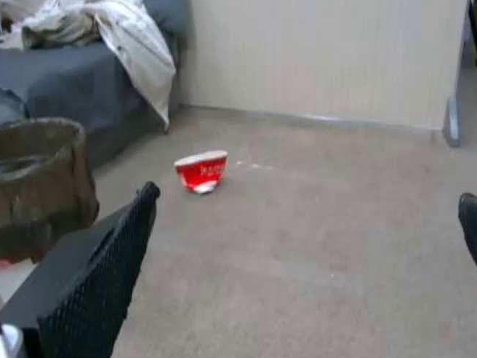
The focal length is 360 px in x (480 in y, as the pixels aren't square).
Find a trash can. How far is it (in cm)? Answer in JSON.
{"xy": [18, 185], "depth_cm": 59.8}
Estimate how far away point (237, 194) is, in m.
1.061
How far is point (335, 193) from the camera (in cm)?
105.9
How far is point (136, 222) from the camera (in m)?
0.099
